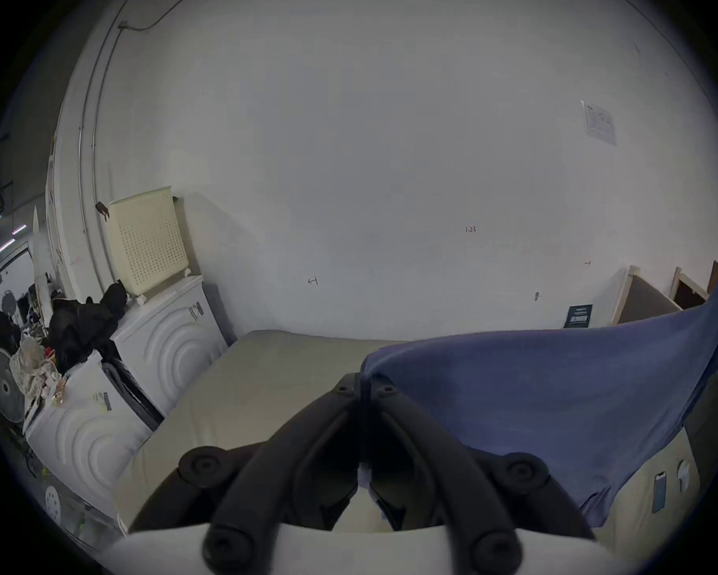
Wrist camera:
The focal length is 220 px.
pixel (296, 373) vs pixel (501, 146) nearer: Pixel (501, 146)
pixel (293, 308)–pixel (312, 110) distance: 860 millimeters
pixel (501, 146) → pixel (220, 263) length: 1356 millimeters
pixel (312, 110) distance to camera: 647 millimeters
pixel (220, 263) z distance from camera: 1040 millimeters
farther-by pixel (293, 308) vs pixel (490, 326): 186 millimeters
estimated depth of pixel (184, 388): 780 millimeters
